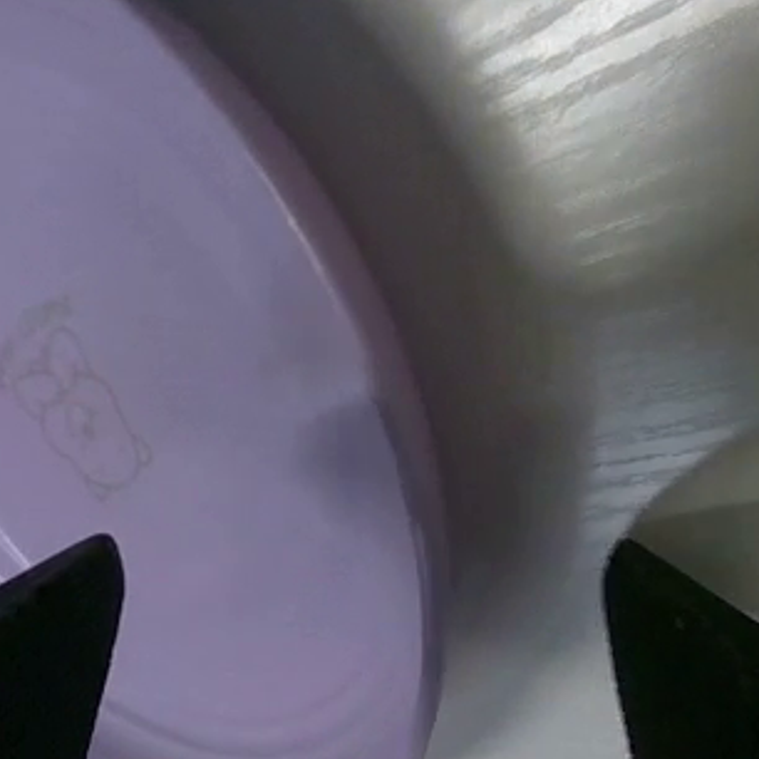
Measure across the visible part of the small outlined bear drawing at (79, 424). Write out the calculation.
Physical size ≈ 3.9 cm
Opposite edges: (22, 327), (118, 490)
Apparent size = √((118 − 22)² + (490 − 327)²) = 189 px
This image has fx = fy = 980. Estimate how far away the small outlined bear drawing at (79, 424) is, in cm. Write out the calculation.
Depth = focal length × physical size / apparent size = 980 × 3.9 / 189 = 20.2 cm
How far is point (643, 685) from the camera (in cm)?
12.6
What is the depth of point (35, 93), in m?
0.16
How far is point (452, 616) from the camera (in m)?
0.17
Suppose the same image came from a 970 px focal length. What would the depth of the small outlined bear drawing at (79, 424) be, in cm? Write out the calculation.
Depth = focal length × physical size / apparent size = 970 × 3.9 / 189 = 20.0 cm
